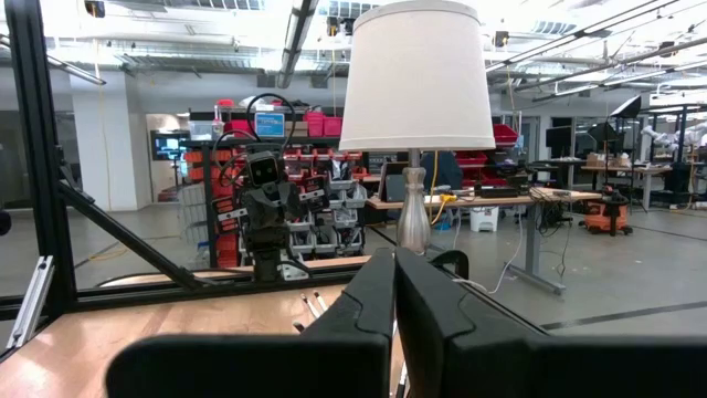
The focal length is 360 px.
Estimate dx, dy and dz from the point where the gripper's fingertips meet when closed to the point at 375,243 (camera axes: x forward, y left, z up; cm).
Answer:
(354.7, -18.8, -41.8)

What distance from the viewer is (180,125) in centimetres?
526.5

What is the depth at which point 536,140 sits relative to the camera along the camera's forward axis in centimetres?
547.8

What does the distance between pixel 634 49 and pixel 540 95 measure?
54.83 inches

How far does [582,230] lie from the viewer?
451.7cm

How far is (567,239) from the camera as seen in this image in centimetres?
412.5

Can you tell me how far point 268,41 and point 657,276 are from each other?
4.66 meters

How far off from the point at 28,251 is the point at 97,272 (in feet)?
3.73

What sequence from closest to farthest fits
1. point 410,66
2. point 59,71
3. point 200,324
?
point 410,66 → point 200,324 → point 59,71

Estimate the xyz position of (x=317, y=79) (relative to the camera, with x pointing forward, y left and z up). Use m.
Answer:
(5.275, 0.559, 1.792)

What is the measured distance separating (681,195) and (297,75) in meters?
5.83

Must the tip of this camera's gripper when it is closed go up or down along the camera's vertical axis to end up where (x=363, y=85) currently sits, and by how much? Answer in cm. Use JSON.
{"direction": "up", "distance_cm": 19.1}

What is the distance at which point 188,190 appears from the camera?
102.59 inches

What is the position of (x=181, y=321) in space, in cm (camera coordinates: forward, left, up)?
(59.4, 29.0, -20.0)

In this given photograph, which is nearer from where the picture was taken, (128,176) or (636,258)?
(636,258)

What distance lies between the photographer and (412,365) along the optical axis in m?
0.08

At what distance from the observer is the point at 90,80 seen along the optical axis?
470.8 cm

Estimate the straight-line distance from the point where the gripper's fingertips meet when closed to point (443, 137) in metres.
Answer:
0.41

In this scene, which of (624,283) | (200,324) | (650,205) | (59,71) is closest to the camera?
(200,324)

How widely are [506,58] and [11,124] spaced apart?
6.51m

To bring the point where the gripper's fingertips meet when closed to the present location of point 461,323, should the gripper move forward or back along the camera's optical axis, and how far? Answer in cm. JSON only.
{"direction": "back", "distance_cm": 4.7}

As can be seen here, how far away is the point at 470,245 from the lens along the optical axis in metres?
3.93

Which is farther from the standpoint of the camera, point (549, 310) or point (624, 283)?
point (624, 283)

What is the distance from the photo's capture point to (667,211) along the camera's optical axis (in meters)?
5.42

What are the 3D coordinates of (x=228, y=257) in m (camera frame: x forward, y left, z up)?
(2.550, 0.908, -0.400)

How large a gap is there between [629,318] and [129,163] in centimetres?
580.6

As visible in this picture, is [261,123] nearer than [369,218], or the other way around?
[261,123]
